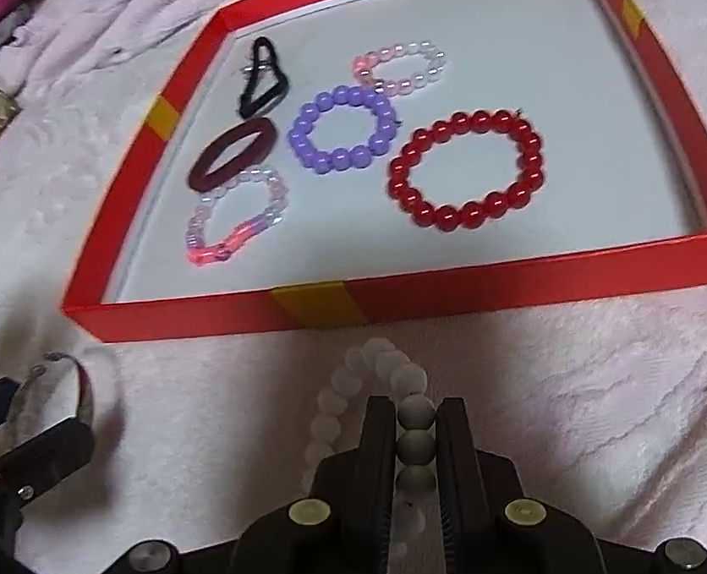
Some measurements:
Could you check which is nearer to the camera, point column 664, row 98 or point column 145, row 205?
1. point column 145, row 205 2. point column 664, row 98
2
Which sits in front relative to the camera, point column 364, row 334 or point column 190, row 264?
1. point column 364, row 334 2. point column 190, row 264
1
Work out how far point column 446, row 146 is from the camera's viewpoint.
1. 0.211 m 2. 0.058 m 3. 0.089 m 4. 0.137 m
1
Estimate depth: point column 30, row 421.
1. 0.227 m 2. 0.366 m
1
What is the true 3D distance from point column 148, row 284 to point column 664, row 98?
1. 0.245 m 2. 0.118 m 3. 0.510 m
1
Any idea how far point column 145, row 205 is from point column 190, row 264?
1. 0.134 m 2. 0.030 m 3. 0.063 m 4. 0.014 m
3
